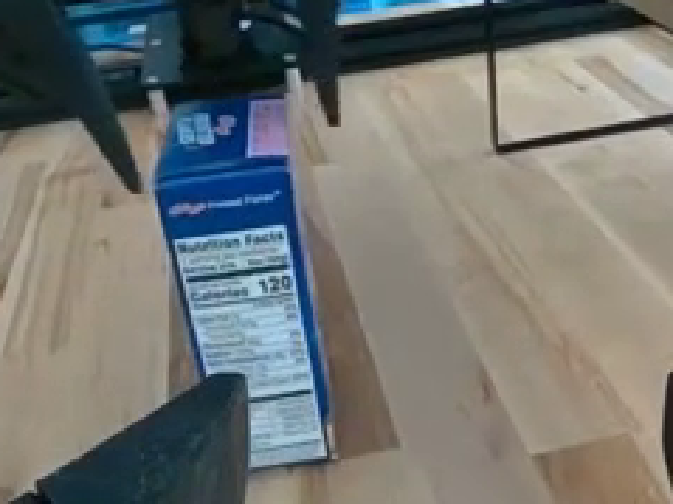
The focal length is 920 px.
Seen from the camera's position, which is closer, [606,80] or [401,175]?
[401,175]

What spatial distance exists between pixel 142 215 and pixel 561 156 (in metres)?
0.257

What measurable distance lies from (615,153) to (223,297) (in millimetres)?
329

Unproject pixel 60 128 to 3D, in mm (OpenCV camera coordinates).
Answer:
(-210, -95, 708)

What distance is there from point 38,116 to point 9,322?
31.2 cm

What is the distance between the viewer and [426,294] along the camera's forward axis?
43.6cm

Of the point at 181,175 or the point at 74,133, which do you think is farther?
the point at 74,133

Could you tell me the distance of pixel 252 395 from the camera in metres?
0.323

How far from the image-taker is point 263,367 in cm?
31.7

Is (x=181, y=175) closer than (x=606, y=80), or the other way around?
(x=181, y=175)

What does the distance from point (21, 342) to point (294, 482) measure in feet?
0.588

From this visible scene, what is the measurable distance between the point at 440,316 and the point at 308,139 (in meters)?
0.248

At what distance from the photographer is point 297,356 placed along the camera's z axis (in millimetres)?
315

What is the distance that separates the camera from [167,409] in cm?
9.5

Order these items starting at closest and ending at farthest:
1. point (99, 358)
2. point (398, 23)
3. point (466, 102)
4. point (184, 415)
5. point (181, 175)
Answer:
point (184, 415) → point (181, 175) → point (99, 358) → point (466, 102) → point (398, 23)

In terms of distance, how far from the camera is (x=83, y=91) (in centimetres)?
30.9

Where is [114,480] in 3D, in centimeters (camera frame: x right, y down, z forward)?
(-1.9, 1.9, 7.8)

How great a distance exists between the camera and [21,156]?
2.197ft

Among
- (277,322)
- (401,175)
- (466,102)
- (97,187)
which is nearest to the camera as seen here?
(277,322)

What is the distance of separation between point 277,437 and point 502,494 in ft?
0.271

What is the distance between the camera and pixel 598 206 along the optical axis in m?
0.491

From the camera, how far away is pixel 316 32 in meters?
0.314

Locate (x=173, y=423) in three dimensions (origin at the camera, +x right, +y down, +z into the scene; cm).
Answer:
(-1.6, 1.7, 9.1)
